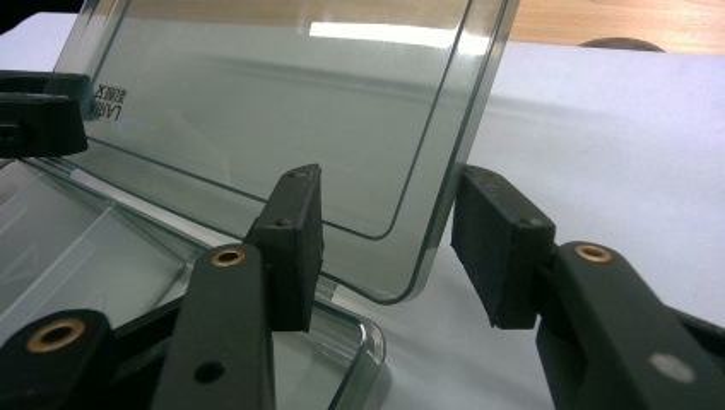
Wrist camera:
Question: Based on this photo, what's the distance between the surface at 628,149 and the surface at 578,38 in centimetres? Number only.
Answer: 10.9

Question: Camera-to-surface at 365,374 range in centimetres? Number only.
Answer: 7.5

Question: Taking depth into account, what's the distance between the surface at 291,246 and the surface at 365,374 in centimetres? Number only.
Answer: 3.1

Question: How far away does the surface at 47,130 sit from the point where this was shot in centimetres? Number only.
Answer: 14.8

Question: Work out how far the surface at 47,130 is from the surface at 672,106. In centimetres, please. Number only.
Answer: 24.6

Question: Does the surface at 291,246 sit beyond the 5 cm mark from the camera? Answer yes or no.
Answer: Yes

Question: Which is nearer in depth, the surface at 580,110 or the surface at 578,38?
Answer: surface at 580,110

Question: how far away is the surface at 672,106 from the camera in this shot
In centimetres, please. Number only.
Answer: 14.2

